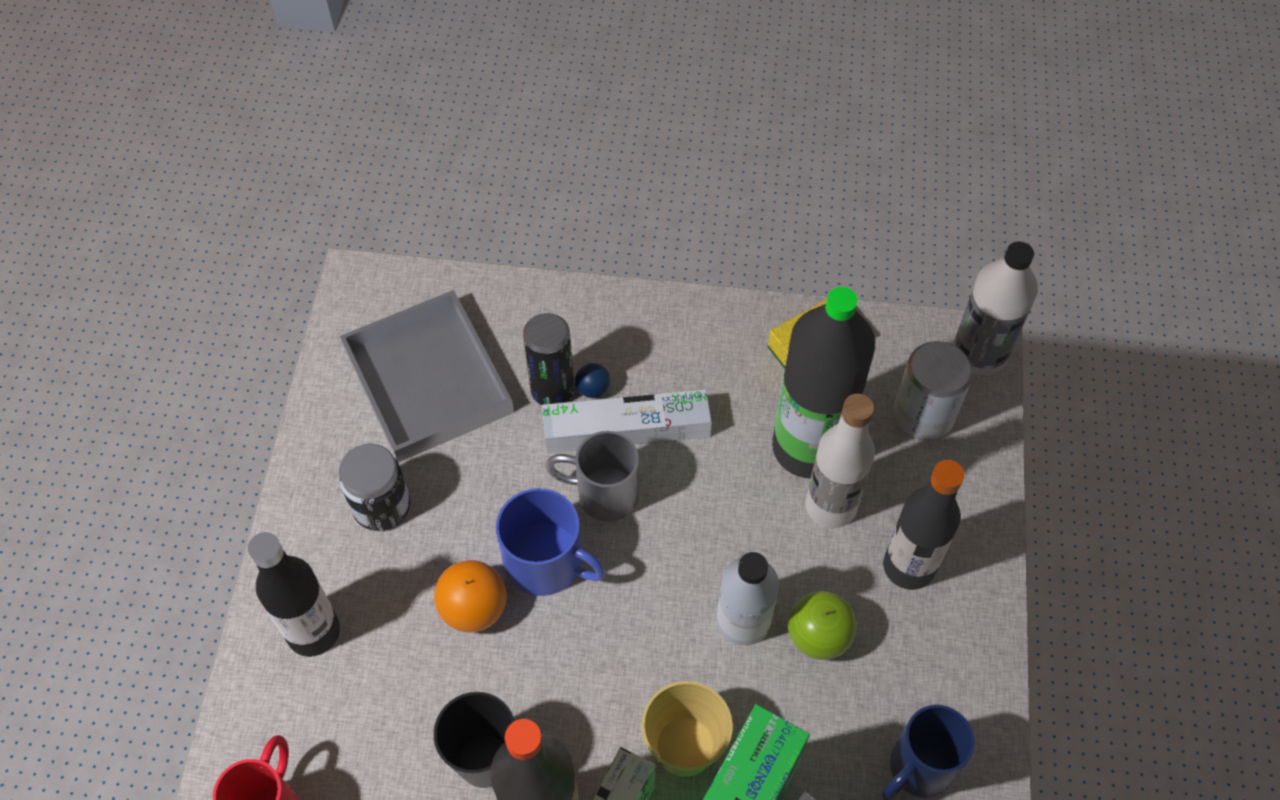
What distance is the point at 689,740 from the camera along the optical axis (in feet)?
4.836

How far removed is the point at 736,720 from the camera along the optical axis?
148.9 centimetres

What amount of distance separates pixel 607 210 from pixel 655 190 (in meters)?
0.114

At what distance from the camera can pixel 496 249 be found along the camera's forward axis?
288.5 cm

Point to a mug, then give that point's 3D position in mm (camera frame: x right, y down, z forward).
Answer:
[257, 777], at (-385, 380, 1410)

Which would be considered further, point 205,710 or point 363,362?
point 363,362

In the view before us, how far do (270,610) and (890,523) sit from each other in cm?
69.0

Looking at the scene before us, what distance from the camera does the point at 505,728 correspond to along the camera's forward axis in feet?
4.695

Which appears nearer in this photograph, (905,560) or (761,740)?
(761,740)

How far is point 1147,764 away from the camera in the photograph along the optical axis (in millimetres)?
2363

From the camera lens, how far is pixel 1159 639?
2471mm

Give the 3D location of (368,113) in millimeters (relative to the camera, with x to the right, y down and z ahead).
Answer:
(-594, -627, 3064)

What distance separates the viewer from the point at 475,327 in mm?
1732

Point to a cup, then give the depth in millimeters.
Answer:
(472, 735), 1468 millimeters

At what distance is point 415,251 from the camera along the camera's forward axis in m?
2.883

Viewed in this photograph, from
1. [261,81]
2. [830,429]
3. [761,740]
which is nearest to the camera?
[761,740]

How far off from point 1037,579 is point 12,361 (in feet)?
6.577

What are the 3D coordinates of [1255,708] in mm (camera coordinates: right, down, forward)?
(1060, 531, 2410)

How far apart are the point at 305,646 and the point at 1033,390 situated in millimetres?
1685
